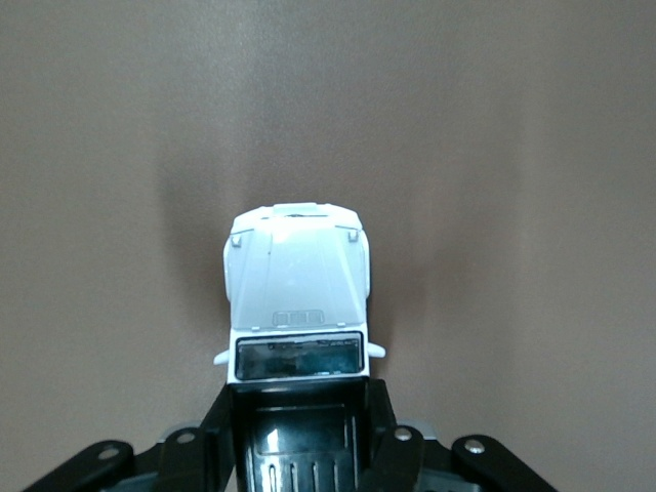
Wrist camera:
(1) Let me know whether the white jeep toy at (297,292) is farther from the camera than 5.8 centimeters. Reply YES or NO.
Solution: YES
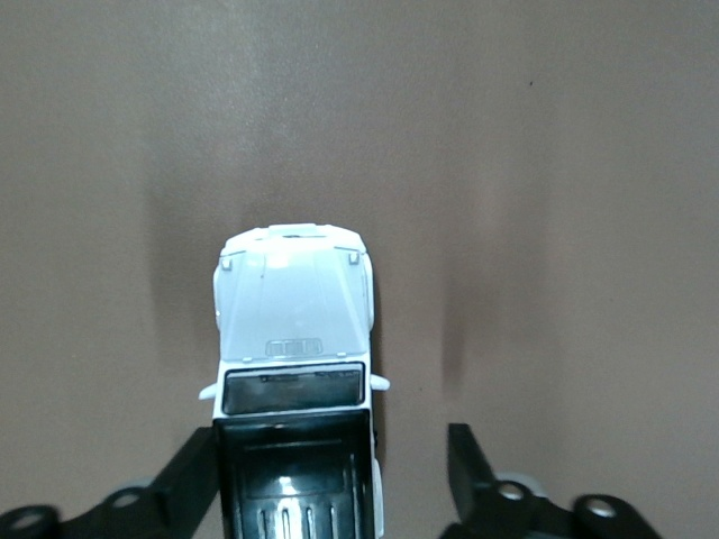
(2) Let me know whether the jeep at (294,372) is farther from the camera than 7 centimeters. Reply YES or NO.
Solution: YES
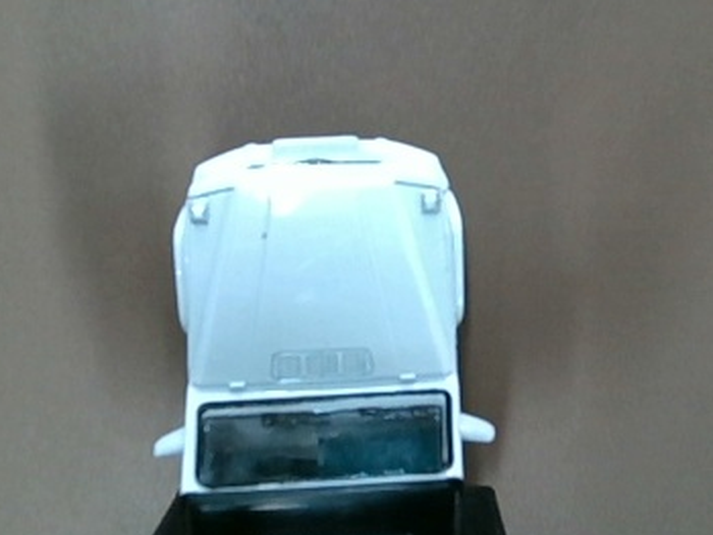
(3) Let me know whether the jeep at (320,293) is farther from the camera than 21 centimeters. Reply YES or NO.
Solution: NO
